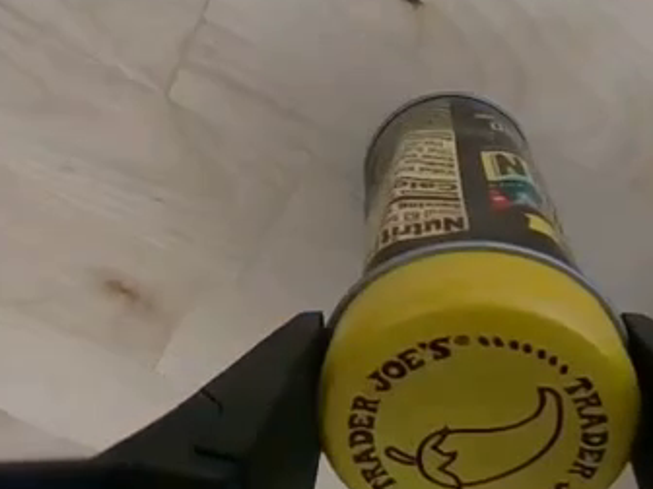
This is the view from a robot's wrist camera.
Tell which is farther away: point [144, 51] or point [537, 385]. point [144, 51]
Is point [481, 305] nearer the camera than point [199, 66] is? yes
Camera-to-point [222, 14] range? 17.3 centimetres
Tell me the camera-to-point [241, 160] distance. 19.1 centimetres
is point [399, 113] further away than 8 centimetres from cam yes
